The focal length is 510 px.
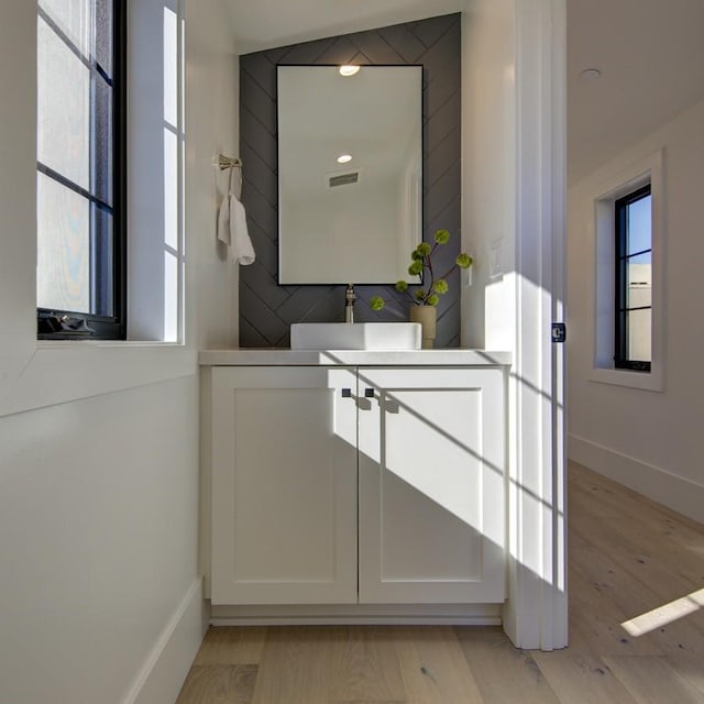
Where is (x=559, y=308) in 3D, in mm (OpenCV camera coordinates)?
(613, -128, 1521)

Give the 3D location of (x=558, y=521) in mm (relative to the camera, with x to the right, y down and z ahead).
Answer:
(616, 508, 1537)

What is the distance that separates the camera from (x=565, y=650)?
1.54 m

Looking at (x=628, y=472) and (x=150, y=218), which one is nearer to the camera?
(x=150, y=218)

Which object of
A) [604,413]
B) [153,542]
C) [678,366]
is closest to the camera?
[153,542]

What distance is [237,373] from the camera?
1.60 meters

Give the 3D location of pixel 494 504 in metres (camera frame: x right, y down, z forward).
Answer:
(0.44, 0.47, 1.59)

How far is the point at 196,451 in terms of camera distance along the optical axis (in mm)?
1577

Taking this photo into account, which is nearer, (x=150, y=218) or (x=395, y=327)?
(x=150, y=218)

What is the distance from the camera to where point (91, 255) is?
1255 millimetres

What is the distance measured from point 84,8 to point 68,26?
4.9 inches

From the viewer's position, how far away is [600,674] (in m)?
1.43

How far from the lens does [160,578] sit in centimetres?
126

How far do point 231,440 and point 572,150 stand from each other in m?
3.08

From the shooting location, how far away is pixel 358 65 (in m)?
2.23

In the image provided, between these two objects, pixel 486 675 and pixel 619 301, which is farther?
pixel 619 301

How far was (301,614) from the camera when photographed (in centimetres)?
166

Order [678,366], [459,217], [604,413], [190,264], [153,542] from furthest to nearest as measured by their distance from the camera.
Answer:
[604,413], [678,366], [459,217], [190,264], [153,542]

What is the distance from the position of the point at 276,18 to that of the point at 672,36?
5.71ft

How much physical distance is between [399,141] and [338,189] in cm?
34

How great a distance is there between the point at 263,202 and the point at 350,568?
1518 mm

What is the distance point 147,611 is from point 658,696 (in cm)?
132

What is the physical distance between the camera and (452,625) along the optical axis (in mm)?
1670
